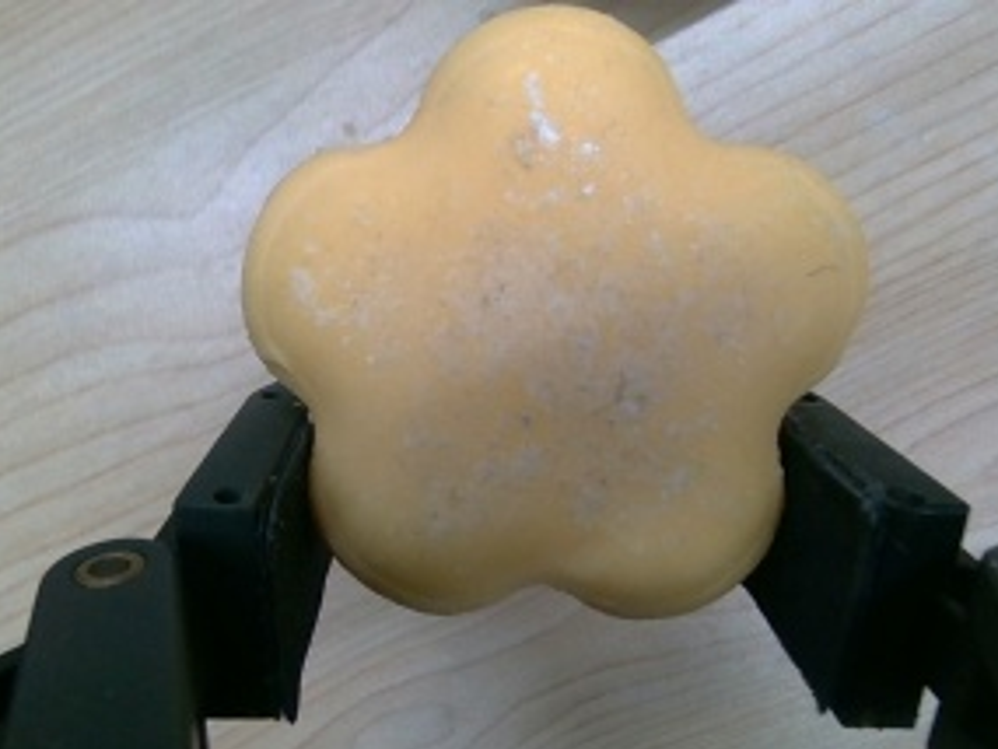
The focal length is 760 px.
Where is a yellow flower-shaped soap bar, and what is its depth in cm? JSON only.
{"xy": [558, 281], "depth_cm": 7.5}
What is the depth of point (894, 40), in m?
0.138
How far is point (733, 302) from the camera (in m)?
0.077
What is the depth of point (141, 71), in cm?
14.9
